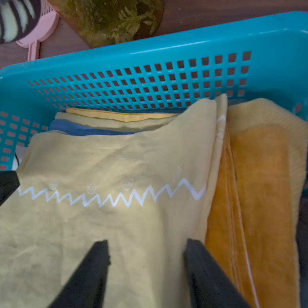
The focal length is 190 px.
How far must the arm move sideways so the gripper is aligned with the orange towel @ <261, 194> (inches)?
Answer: right by 3.4 inches
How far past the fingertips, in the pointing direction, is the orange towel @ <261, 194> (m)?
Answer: ~0.039 metres
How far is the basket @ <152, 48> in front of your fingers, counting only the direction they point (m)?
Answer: ~0.111 metres
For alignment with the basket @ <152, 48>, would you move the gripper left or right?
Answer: right
